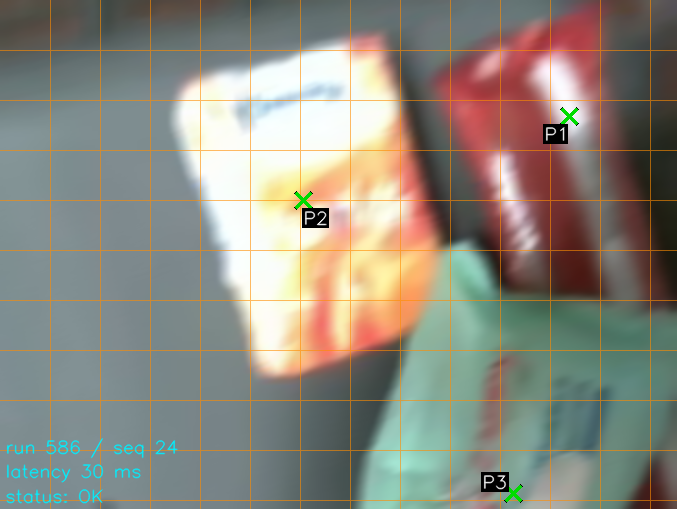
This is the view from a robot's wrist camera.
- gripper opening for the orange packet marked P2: 5.3 cm
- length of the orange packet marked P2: 7.4 cm
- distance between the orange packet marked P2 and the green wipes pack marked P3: 9.0 cm
